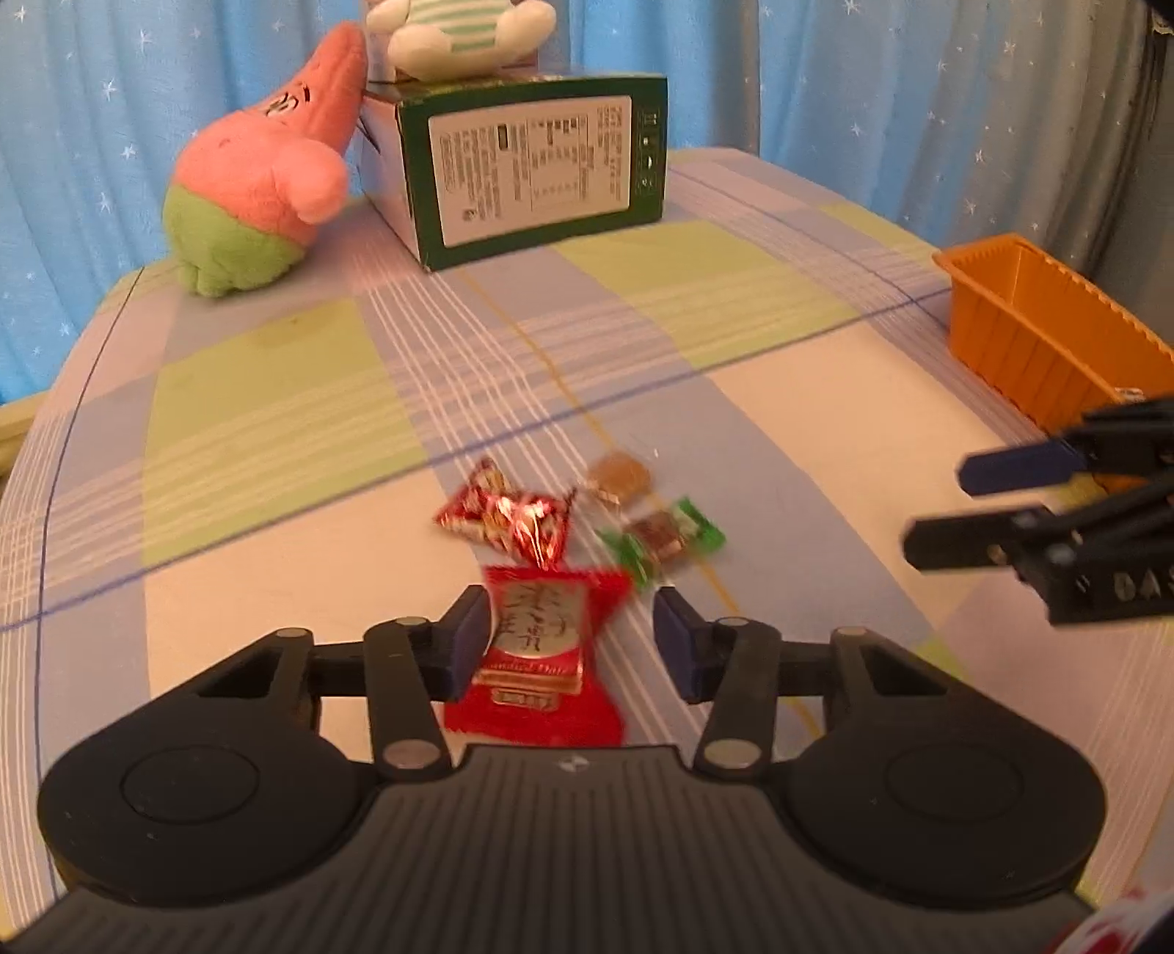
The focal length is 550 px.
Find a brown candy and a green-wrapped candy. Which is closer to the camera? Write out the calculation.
Brown candy: at (621, 478), depth ≈ 22.2 cm
Green-wrapped candy: at (660, 543), depth ≈ 19.5 cm
Depths: 19.5 < 22.2
Closer: green-wrapped candy
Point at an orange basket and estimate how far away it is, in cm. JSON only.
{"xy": [1028, 330], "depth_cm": 22.8}
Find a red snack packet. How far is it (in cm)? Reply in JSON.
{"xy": [539, 652], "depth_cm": 13.8}
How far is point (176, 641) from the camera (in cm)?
17.1
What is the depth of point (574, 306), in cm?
32.6
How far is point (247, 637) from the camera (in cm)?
17.7
